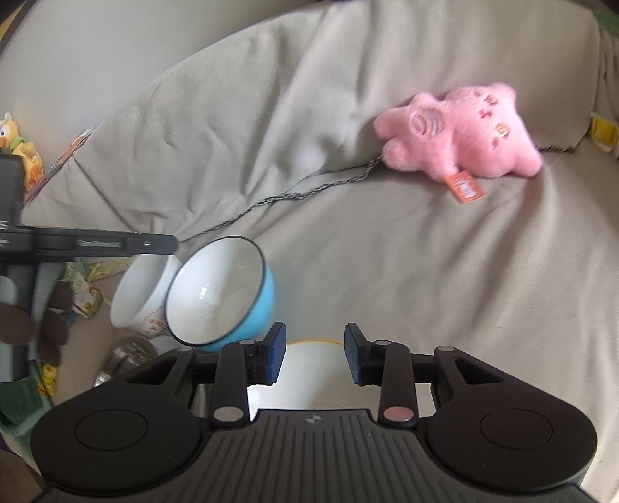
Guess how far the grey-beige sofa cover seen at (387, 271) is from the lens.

31.7 cm.

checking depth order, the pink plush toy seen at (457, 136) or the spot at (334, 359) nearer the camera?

The spot at (334, 359).

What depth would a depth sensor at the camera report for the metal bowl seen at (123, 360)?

29.9 cm.

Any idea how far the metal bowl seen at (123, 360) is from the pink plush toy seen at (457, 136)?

52.9 cm.

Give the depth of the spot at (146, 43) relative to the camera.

43.7 cm.

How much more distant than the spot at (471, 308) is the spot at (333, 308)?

5.9 cm.

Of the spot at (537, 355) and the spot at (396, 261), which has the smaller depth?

The spot at (537, 355).

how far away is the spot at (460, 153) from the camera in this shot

33.6 cm.

